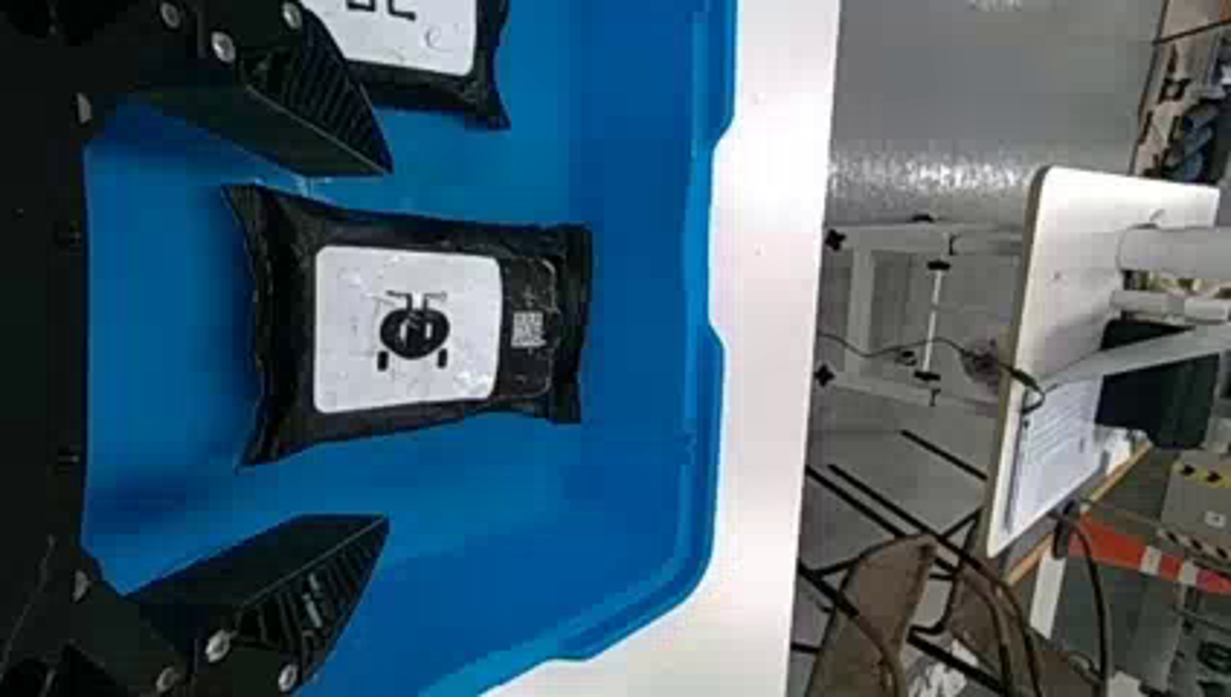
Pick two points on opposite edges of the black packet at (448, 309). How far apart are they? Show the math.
Physical size ≈ 13.4 cm
Endpoints: (252, 324), (588, 299)
Apparent size = √((588 − 252)² + (324 − 299)²) = 337 px
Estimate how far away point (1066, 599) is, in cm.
437.0
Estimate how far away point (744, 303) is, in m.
0.396
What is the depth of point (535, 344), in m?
0.261
